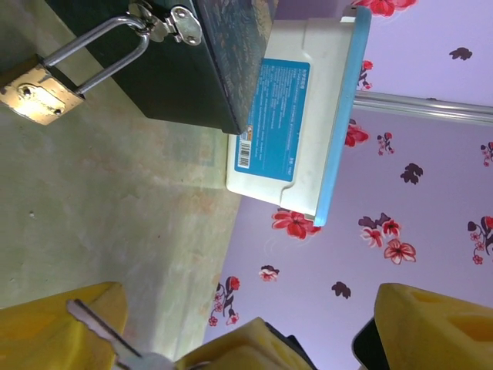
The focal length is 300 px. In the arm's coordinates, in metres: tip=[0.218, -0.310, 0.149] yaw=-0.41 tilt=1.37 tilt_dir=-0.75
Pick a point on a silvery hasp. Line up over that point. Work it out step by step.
Silvery hasp: at (166, 21)
Where the gripper would land: left of the picture
Error right in the picture ≈ 0.097 m
Error up in the picture ≈ 0.038 m
Picture right, in the arm's axes = (cos(yaw), sin(yaw)) = (cos(-0.41), sin(-0.41)) = (0.917, -0.399)
Picture up, in the arm's axes = (-sin(yaw), cos(yaw)) = (0.399, 0.917)
Move = error right × picture right + error up × picture up = 0.097 × (0.917, -0.399) + 0.038 × (0.399, 0.917) = (0.104, -0.004) m
Target = tip + move = (0.218, -0.310) + (0.104, -0.004) = (0.322, -0.314) m
Distance to move = √(0.104² + (-0.004)²) = 0.104 m
Lined up already (within 0.02 m)? 0.104 ≥ 0.02, so no
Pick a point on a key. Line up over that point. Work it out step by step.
Key: at (100, 330)
Where the gripper would land: left of the picture
Error right in the picture ≈ -0.026 m, after correcting for the viewing angle (in raw pixels, the point is right of the landing spot)
Error up in the picture ≈ 0.006 m
Picture right, in the arm's axes = (cos(yaw), sin(yaw)) = (cos(-0.41), sin(-0.41)) = (0.917, -0.399)
Picture up, in the arm's axes = (-sin(yaw), cos(yaw)) = (0.399, 0.917)
Move = error right × picture right + error up × picture up = -0.026 × (0.917, -0.399) + 0.006 × (0.399, 0.917) = (-0.021, 0.016) m
Target = tip + move = (0.218, -0.310) + (-0.021, 0.016) = (0.197, -0.294) m
Distance to move = √((-0.021)² + 0.016²) = 0.026 m
Lined up already (within 0.02 m)? 0.026 ≥ 0.02, so no
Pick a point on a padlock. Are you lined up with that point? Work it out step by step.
Padlock: at (32, 94)
Where the gripper would land: left of the picture
Error right in the picture ≈ 0.056 m
Error up in the picture ≈ 0.018 m
Picture right, in the arm's axes = (cos(yaw), sin(yaw)) = (cos(-0.41), sin(-0.41)) = (0.917, -0.399)
Picture up, in the arm's axes = (-sin(yaw), cos(yaw)) = (0.399, 0.917)
Move = error right × picture right + error up × picture up = 0.056 × (0.917, -0.399) + 0.018 × (0.399, 0.917) = (0.059, -0.006) m
Target = tip + move = (0.218, -0.310) + (0.059, -0.006) = (0.277, -0.316) m
Distance to move = √(0.059² + (-0.006)²) = 0.059 m
Lined up (within 0.02 m)? 0.059 ≥ 0.02, so no
